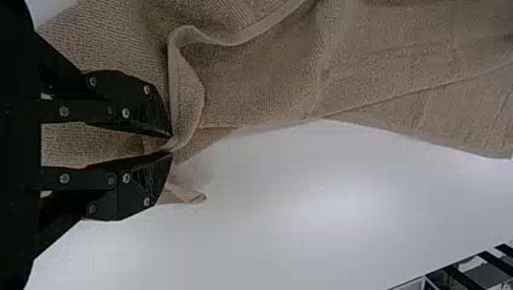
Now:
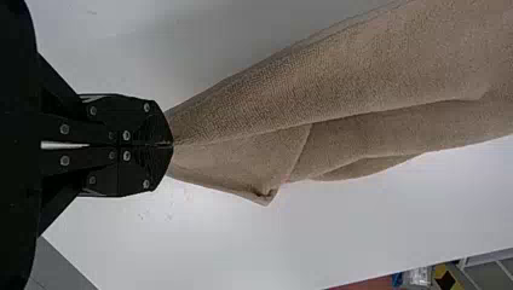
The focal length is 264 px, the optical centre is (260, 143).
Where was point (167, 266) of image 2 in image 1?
out of view
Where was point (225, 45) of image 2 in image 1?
out of view
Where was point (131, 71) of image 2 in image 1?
out of view
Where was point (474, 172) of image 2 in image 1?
[213, 221]
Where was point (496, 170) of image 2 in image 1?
[242, 220]
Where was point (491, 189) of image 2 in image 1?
[246, 245]
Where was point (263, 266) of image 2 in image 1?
out of view
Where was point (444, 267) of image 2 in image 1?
out of view
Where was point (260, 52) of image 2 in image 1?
out of view
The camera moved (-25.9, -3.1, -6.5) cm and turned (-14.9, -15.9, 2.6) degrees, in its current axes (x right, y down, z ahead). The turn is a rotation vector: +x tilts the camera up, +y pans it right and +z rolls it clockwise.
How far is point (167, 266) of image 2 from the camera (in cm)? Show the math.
Same point in image 1: out of view, so can't triangulate
Depth ≈ 39.6 cm
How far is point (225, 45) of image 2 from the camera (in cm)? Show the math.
Same point in image 1: out of view, so can't triangulate
Depth ≈ 24.4 cm
